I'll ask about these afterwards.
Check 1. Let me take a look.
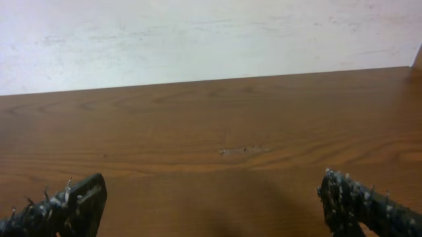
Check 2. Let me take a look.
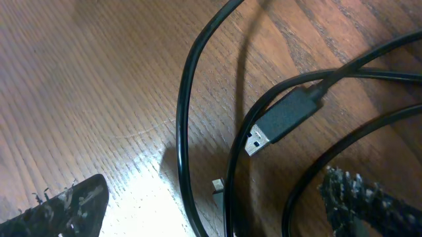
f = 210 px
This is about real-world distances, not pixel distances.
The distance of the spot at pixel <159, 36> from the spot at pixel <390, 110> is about 12.7 cm.
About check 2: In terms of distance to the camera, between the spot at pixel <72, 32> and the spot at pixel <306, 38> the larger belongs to the spot at pixel <72, 32>.
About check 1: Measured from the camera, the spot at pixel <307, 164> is 31.2 cm away.
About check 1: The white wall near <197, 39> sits 52.5 cm from the camera.
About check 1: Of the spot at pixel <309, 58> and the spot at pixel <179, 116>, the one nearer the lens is the spot at pixel <179, 116>.
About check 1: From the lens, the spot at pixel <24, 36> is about 53.2 cm away.
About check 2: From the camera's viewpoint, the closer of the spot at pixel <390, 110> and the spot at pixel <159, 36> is the spot at pixel <390, 110>.
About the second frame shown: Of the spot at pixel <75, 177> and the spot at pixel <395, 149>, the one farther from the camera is the spot at pixel <75, 177>.
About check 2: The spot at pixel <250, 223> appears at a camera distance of 11.0 cm.
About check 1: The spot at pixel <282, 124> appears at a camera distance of 39.8 cm.
